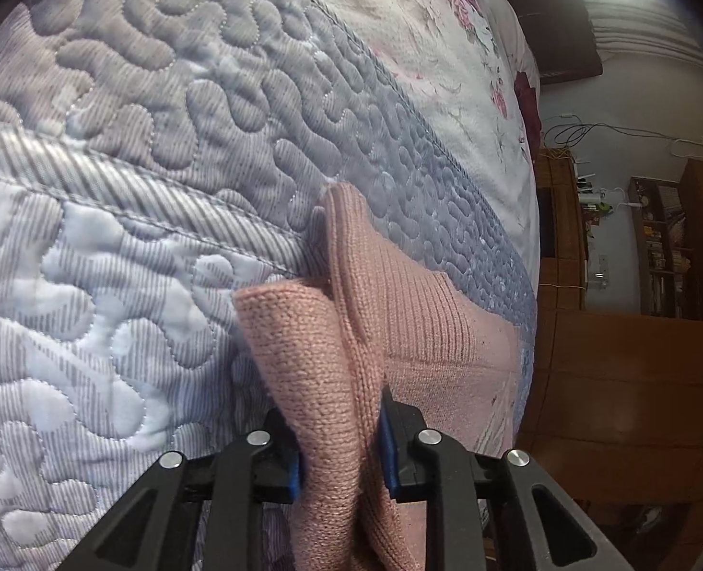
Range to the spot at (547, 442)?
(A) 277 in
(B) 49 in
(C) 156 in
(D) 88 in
B

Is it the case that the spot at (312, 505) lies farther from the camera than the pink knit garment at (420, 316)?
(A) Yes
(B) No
B

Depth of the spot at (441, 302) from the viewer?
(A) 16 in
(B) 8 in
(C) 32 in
B

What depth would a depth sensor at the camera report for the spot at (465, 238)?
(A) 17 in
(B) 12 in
B

